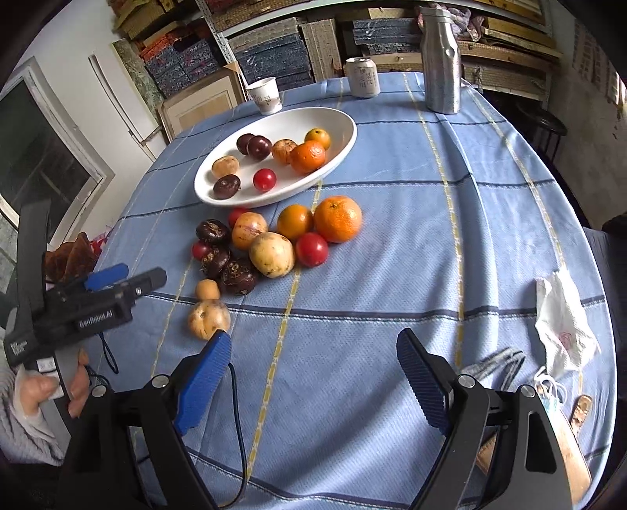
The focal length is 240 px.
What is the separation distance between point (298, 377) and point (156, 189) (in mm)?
515

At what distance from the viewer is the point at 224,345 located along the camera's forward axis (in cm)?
10.8

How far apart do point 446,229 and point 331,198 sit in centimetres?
12.1

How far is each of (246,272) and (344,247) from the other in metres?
0.099

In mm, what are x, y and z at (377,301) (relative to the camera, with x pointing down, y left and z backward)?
(29, -53, -202)

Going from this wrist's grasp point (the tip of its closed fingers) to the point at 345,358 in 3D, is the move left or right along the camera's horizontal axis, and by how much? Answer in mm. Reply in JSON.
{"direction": "right", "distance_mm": 23}

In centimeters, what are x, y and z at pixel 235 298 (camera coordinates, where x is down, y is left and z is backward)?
(3.2, 8.4, -24.3)

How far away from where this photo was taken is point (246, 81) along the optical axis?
1.068m

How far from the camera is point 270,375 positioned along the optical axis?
0.192 meters

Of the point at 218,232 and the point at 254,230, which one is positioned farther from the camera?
the point at 218,232

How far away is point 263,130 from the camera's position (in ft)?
1.284

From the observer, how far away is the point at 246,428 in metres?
0.171

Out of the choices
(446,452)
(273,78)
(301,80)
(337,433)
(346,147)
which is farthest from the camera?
(301,80)

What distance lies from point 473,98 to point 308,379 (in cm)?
56.8

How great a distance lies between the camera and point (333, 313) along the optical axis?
8.17 inches

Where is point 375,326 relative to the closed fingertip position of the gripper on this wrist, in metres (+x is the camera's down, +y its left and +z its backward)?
(0.012, -0.048, -0.063)

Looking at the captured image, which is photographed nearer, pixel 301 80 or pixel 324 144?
pixel 324 144

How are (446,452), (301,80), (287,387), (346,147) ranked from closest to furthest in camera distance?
(446,452), (287,387), (346,147), (301,80)

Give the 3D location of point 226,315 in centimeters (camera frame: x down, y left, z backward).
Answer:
(4.5, 8.2, -21.0)

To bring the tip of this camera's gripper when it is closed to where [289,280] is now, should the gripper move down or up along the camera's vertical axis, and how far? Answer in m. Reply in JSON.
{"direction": "up", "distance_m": 0.024}

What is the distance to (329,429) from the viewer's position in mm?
156

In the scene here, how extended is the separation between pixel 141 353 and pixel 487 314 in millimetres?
381

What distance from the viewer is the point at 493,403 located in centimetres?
5.9

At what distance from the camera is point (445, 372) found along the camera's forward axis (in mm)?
76

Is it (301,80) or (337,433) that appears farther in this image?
(301,80)

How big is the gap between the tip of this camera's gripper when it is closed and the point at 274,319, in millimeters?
99

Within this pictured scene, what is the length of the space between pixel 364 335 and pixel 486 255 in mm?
134
